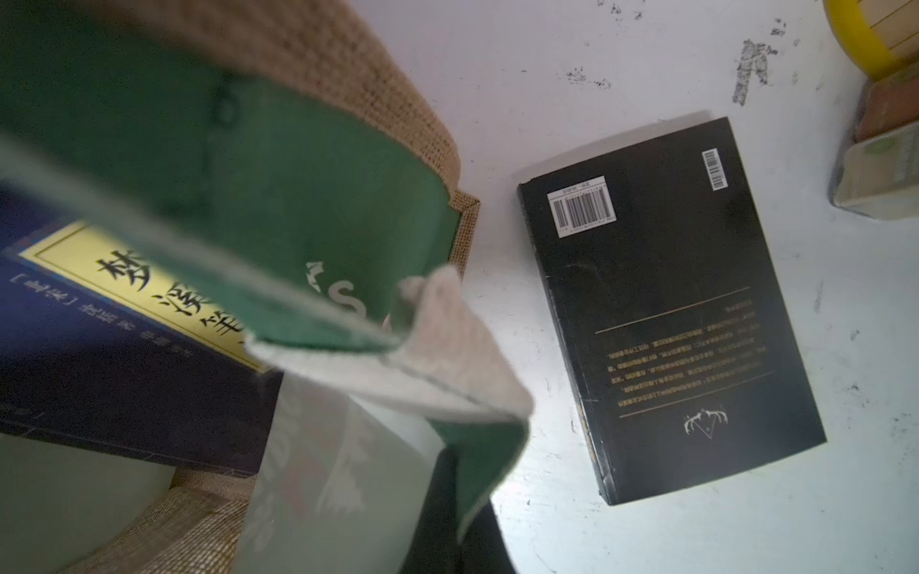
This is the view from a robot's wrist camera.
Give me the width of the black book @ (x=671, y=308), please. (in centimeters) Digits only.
14.7
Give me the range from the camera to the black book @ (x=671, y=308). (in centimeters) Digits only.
21.0
